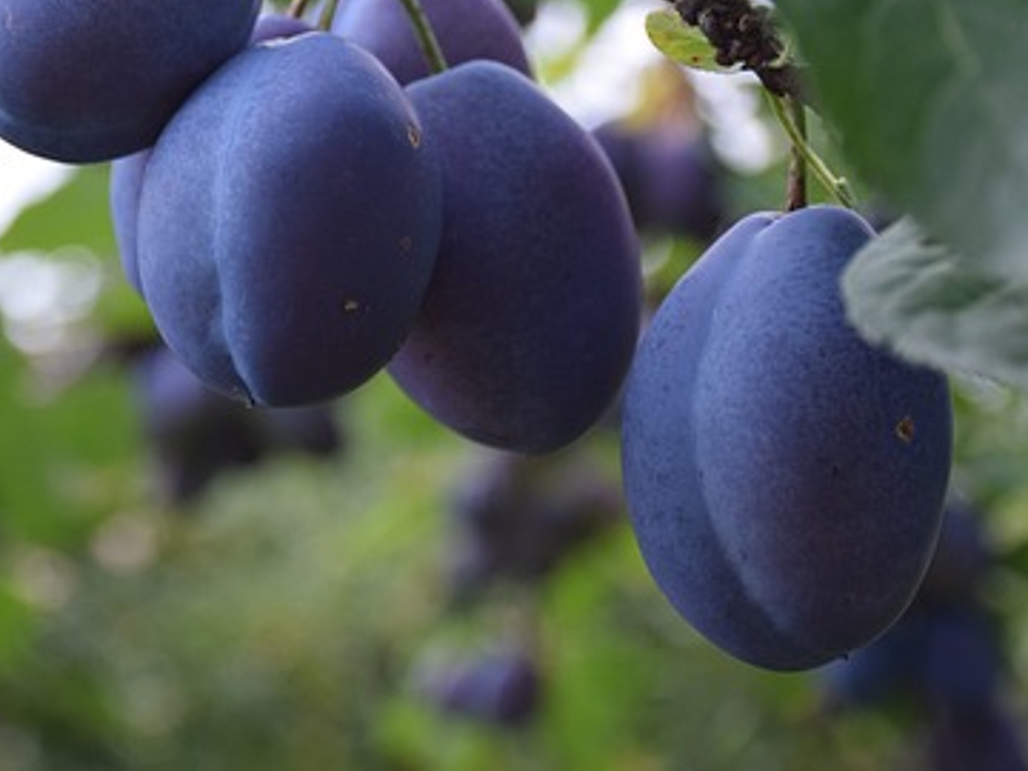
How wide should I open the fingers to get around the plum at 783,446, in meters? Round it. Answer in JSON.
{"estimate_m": 0.03}

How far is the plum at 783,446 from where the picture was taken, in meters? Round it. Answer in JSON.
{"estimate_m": 0.27}

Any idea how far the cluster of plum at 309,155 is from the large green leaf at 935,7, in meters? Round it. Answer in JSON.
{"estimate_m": 0.07}

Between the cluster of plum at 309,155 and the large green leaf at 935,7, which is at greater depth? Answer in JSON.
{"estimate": "cluster of plum"}

